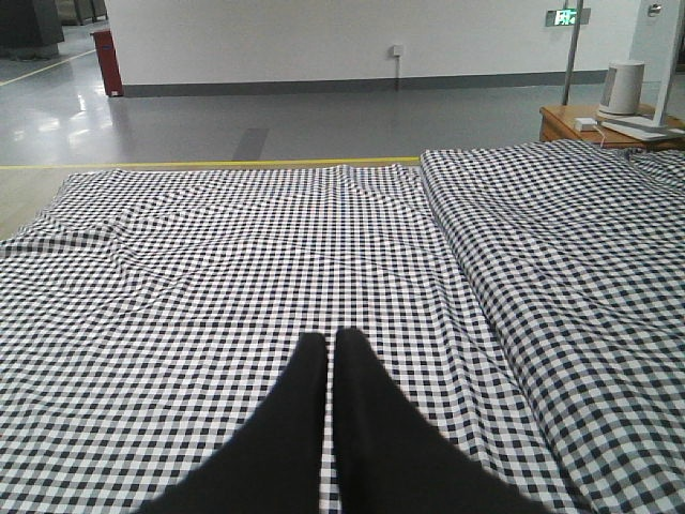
farther target (the spot at pixel <441, 458>, the spot at pixel <495, 174>): The spot at pixel <495, 174>
farther target (the spot at pixel <541, 401>, the spot at pixel <42, 333>): The spot at pixel <42, 333>
farther target (the spot at pixel <272, 215>, the spot at pixel <230, 274>): The spot at pixel <272, 215>
